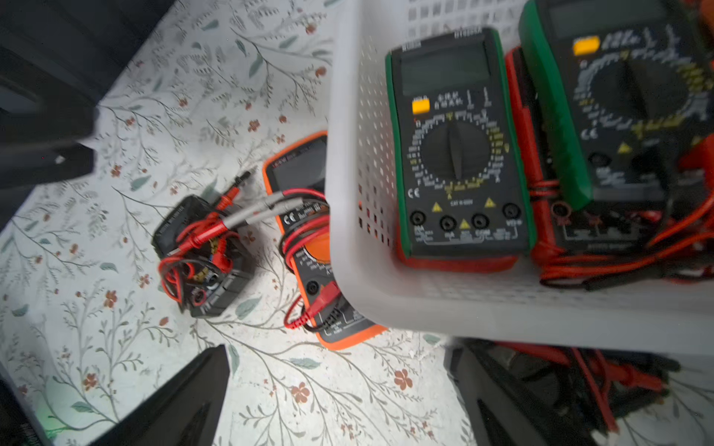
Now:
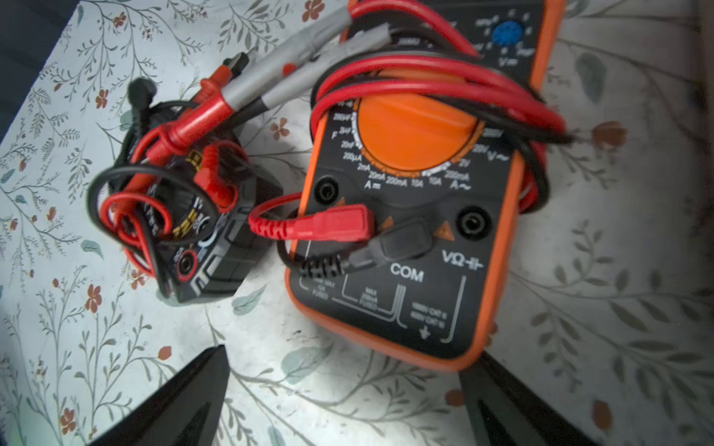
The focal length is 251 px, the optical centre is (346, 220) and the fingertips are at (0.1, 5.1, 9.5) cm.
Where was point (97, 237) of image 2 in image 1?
[113, 259]
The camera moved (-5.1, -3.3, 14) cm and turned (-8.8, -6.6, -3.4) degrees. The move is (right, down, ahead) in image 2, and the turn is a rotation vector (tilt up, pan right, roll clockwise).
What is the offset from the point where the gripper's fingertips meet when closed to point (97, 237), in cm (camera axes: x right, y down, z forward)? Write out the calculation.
Match in image 1: (113, 259)
Lens distortion: small
Without the rotation = (113, 259) rotated by (8.8, 6.6, 3.4) degrees = (163, 207)
Parallax in x = 163 - 97 = 66 px
Pixels from centre = 163 - 346 = -183 px
Depth = (focal length × move right - pixels from centre × move ahead) / parallax = (251 × (-5.1) - (-183) × 14) / 66 = (-1280.1 - (-2562)) / 66 = 1281.9 / 66 = 19.4 cm
Right of the camera = (x - centre x) × depth / focal length = (97 - 346) × 19.4 / 251 = -19.2 cm
Down from the camera = (y - centre y) × depth / focal length = (237 - 220) × 19.4 / 251 = 1.3 cm
Offset = (right, down, depth) - fingertips = (-19.2, 1.3, 19.4) - (0.1, 5.1, 9.5) = (-19.3, -3.8, 9.9) cm
Between the fingers? no
